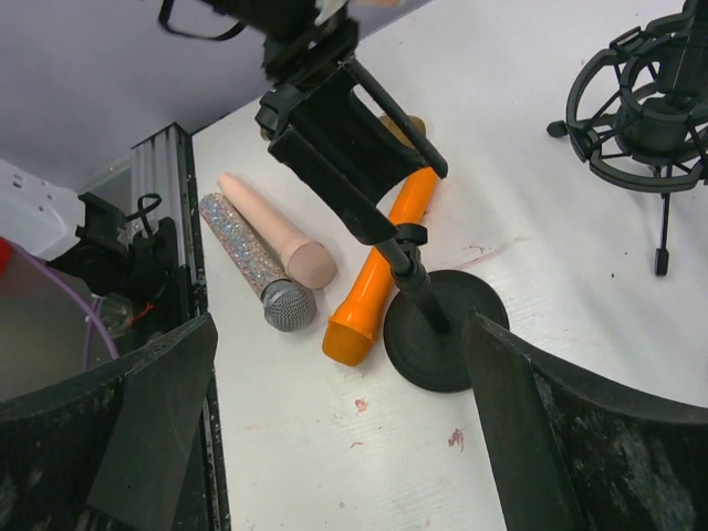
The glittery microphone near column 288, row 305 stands 5 centimeters high.
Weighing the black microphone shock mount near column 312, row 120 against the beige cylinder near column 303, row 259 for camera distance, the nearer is the black microphone shock mount.
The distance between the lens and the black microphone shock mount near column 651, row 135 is 22 centimeters.
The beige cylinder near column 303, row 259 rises 5 centimeters from the table.
